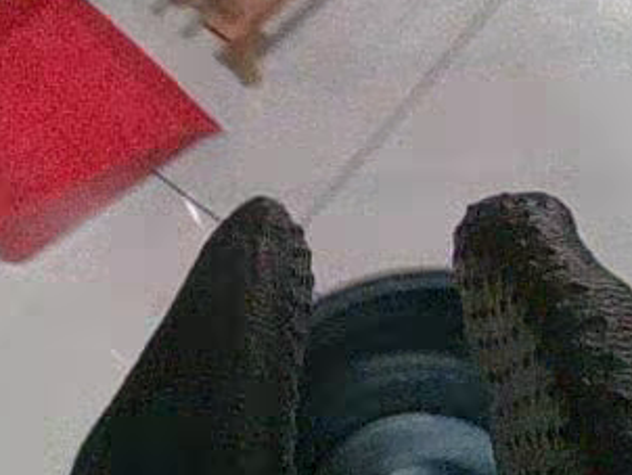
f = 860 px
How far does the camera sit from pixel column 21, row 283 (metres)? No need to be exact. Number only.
0.70
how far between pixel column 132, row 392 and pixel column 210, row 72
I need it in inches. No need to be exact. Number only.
28
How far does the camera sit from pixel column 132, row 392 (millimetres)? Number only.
72
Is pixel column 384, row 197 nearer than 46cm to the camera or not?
no
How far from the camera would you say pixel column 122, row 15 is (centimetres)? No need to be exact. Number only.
78
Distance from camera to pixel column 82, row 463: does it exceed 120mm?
no
